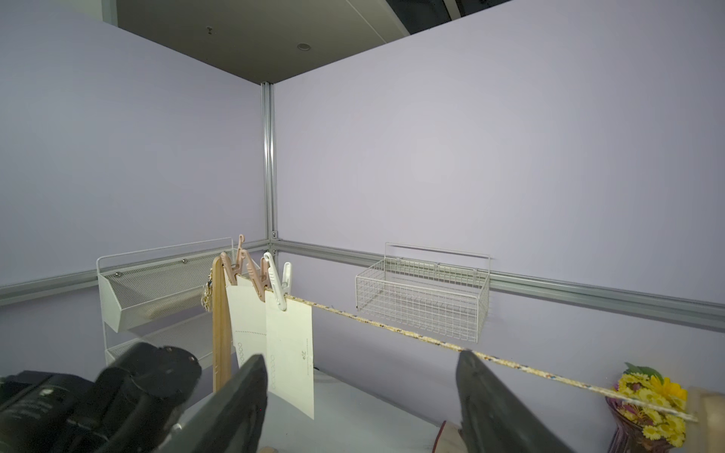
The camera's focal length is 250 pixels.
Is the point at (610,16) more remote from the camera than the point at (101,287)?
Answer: No.
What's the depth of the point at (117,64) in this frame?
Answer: 592 mm, roughly.
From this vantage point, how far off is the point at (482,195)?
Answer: About 582 mm from the camera.
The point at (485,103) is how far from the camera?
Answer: That's 561 mm.
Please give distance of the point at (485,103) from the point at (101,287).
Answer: roughly 926 mm
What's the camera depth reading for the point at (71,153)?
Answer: 540 mm from the camera.
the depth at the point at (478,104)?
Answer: Its depth is about 569 mm.
